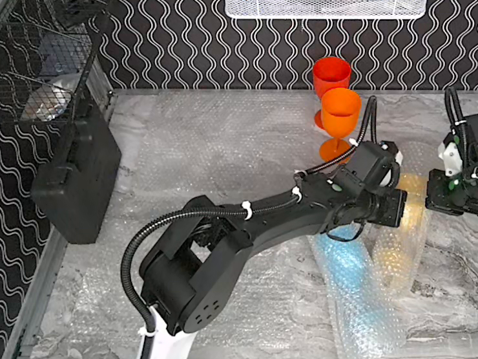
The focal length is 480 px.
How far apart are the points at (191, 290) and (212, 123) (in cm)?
68.1
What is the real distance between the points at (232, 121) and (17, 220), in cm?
48.8
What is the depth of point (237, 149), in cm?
111.0
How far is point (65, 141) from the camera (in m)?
0.888
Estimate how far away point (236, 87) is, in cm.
126.0
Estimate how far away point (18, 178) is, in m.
0.911
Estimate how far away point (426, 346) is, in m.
0.852
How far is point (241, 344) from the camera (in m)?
0.846
